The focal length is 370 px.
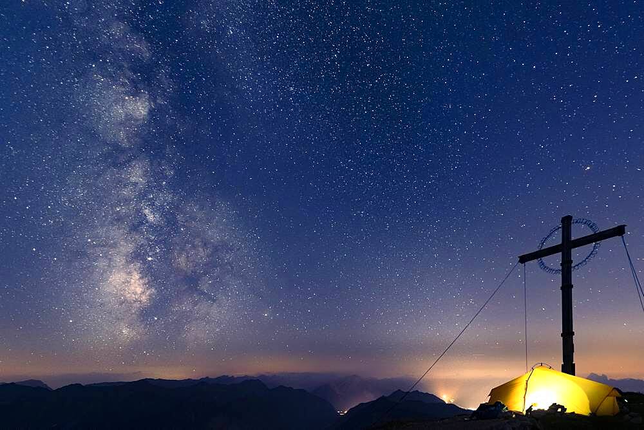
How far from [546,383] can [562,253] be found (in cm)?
592

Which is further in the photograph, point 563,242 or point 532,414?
point 563,242

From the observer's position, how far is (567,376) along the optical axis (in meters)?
15.2

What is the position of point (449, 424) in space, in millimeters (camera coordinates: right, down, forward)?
(4944, 8149, 14258)

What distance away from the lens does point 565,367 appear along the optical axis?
15969mm

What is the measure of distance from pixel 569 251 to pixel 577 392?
19.9 feet

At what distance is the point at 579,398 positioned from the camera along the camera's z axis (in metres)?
14.3

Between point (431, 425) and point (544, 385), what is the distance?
16.5 feet

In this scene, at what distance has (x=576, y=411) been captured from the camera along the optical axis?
14125mm

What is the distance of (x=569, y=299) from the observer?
53.3 feet

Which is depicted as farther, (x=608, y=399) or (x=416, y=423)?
(x=416, y=423)

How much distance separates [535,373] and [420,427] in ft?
18.8

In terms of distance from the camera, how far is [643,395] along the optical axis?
634 inches

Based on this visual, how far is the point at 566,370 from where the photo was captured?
52.1 ft

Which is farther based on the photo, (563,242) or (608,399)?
(563,242)

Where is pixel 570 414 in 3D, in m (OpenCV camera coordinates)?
(8.93, 7.15, 13.16)

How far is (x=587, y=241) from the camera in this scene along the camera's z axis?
16469mm

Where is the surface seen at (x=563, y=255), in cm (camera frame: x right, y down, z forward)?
(1128, 188, 1716)

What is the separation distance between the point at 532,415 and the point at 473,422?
2137 mm

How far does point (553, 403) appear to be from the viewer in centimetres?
1390

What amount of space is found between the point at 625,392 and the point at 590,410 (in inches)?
177
